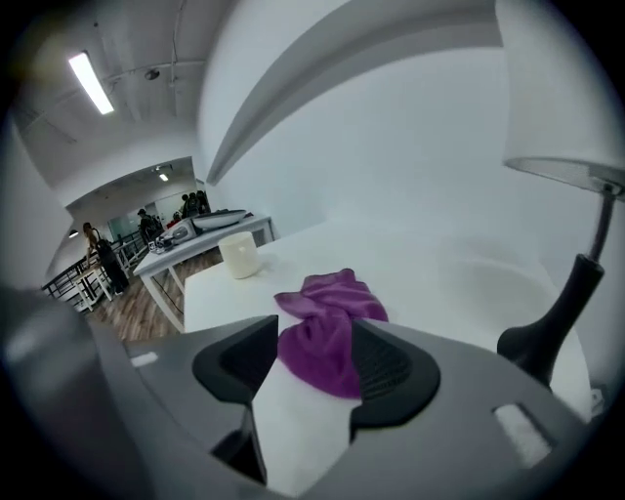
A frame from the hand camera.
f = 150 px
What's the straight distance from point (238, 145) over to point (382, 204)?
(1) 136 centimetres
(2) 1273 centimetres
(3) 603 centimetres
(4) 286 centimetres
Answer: (1)
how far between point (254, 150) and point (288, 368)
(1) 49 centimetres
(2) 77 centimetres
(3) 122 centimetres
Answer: (3)
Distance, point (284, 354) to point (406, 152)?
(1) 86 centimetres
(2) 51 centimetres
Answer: (2)
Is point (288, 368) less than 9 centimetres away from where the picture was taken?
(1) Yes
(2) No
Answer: (2)
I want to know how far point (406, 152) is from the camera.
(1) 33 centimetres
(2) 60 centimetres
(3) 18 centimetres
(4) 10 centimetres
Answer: (1)
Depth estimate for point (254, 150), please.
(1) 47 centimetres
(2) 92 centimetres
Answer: (2)
